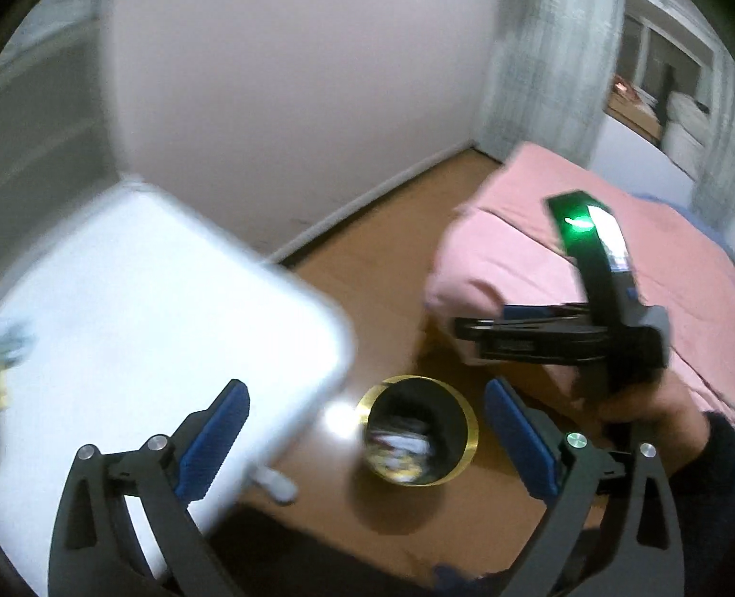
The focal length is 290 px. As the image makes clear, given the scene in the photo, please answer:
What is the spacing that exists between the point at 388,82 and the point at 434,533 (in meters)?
1.580

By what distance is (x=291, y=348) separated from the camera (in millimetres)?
174

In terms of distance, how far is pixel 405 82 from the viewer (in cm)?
108.7

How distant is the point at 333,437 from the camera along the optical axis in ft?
2.388

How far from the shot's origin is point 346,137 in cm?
99.5

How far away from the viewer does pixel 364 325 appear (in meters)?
0.991

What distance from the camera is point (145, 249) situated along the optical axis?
219 millimetres

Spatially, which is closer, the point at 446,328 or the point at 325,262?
the point at 446,328

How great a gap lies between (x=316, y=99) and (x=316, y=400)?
0.927m

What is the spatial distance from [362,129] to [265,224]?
0.561m

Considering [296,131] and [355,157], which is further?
[355,157]

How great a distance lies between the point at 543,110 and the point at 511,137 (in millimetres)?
445

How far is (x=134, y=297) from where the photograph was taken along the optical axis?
0.597 ft

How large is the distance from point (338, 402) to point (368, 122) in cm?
105.5

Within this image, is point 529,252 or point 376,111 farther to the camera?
point 376,111

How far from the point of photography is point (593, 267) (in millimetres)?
126

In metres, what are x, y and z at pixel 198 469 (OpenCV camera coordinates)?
(-0.047, 0.048, 0.062)

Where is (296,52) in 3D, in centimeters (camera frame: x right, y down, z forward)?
(-19.6, -68.9, 58.9)

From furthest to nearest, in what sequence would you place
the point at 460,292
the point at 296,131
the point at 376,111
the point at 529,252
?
1. the point at 376,111
2. the point at 296,131
3. the point at 529,252
4. the point at 460,292

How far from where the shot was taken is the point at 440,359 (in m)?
0.932

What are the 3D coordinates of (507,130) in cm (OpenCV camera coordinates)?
(129.7, -154.8, 216.9)

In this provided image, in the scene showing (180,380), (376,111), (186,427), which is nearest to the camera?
(186,427)

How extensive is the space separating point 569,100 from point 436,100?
4.622 feet
